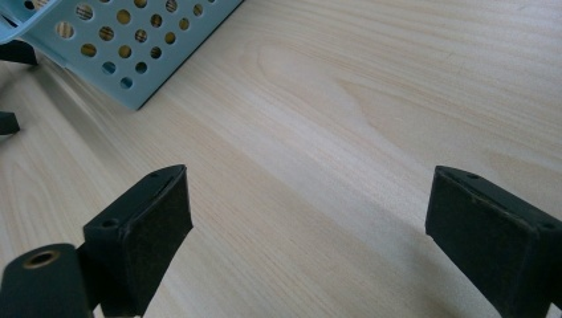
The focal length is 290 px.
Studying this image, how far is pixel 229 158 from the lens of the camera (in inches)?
6.85

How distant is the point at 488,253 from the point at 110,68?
0.725 ft

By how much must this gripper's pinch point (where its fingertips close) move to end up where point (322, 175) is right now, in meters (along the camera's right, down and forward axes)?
(0.013, 0.000, 0.038)

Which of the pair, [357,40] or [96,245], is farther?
[357,40]

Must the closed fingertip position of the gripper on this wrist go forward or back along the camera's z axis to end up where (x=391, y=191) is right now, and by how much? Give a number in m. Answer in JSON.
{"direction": "forward", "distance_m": 0.024}

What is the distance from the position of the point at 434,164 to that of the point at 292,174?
70 millimetres

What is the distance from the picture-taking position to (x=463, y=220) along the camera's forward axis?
0.261 ft

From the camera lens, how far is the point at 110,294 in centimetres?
6.5

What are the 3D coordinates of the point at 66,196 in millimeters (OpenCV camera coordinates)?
(-153, 26, 205)

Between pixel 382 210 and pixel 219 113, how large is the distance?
0.119 m

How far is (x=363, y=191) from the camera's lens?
0.141 m

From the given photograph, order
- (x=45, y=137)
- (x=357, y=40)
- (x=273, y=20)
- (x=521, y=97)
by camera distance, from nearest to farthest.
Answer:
(x=521, y=97)
(x=357, y=40)
(x=273, y=20)
(x=45, y=137)

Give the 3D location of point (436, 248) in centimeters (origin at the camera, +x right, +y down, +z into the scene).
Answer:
(6.6, 3.7, 12.1)

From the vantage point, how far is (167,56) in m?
0.212

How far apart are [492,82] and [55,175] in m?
0.294

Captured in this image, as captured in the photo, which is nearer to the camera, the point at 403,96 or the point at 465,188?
the point at 465,188

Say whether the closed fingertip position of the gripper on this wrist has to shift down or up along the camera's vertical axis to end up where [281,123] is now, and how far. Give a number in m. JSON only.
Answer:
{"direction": "up", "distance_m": 0.030}

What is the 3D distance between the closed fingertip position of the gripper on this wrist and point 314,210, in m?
0.037

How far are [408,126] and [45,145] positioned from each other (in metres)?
0.278

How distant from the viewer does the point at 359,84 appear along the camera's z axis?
0.168 meters

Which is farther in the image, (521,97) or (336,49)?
(336,49)

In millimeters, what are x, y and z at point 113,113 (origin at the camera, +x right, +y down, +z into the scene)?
(-133, -37, 229)

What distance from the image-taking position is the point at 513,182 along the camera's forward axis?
122 millimetres

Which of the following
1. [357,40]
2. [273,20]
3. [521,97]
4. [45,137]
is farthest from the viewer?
[45,137]

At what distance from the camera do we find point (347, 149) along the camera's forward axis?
0.153 m

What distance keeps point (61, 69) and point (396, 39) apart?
310 millimetres

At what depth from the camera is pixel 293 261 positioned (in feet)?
0.449
